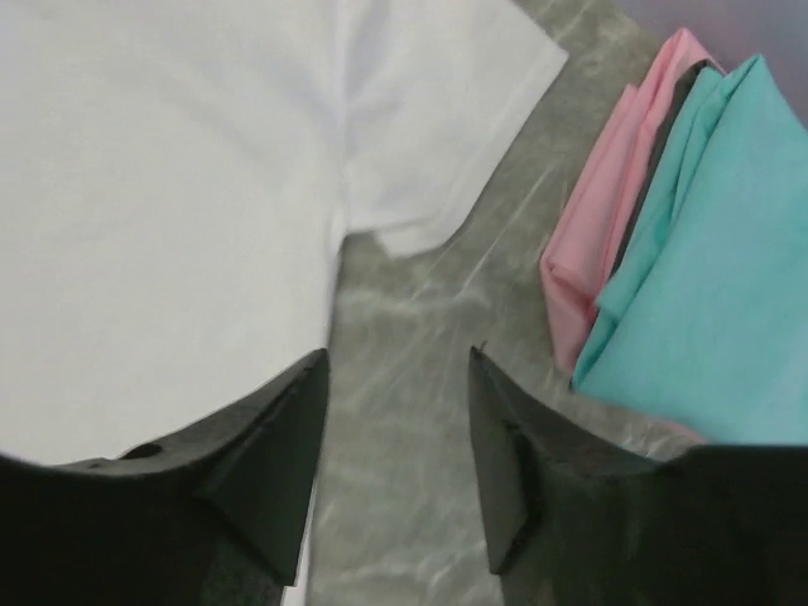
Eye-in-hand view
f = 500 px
Operator: Tell me the distance from the viewpoint to the white cloth at (200, 145). [mm] A rough figure will do. Number only.
Robot: 254
Operator: Relative to where the hand is now, is the white cloth at (200, 145) left or right?
Robot: left
